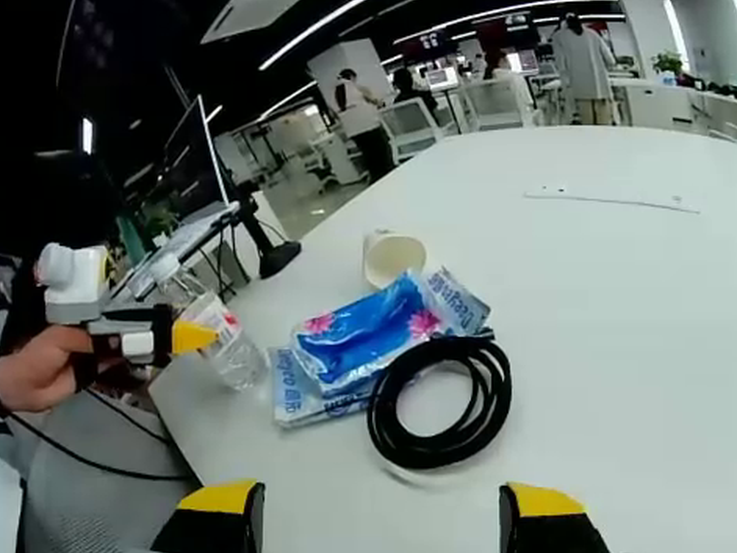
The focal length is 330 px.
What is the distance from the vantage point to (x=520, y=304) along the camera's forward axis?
0.292 meters

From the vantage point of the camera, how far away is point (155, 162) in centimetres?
426.4

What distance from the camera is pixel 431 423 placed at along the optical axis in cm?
22.3

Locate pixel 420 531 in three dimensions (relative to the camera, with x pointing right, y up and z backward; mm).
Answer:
(32, -154, -156)

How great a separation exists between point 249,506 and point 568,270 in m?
0.343

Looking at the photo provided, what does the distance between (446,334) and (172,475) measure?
0.342 m

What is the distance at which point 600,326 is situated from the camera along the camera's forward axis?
0.749ft

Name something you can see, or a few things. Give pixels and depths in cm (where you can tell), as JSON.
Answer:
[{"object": "blue packet", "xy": [365, 336], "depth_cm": 30.2}, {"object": "thin pale strip", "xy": [611, 199], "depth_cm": 38.6}, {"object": "white table", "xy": [670, 343]}, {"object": "coiled black cable", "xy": [443, 398]}, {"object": "bottle", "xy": [222, 346], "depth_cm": 31.0}, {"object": "paper cup", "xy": [393, 257], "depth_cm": 38.8}]

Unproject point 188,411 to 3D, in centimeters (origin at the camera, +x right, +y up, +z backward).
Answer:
(-24.0, -16.9, -36.3)

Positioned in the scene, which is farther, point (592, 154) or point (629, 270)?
point (592, 154)

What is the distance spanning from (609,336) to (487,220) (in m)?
0.277

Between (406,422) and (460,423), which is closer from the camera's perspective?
(460,423)

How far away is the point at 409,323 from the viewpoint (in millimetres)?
305

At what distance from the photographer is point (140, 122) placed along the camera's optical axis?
11.566ft

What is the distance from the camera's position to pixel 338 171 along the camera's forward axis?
3.997 meters

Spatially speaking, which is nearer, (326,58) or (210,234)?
(210,234)

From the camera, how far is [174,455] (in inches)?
12.63

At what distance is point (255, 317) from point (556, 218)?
466 mm
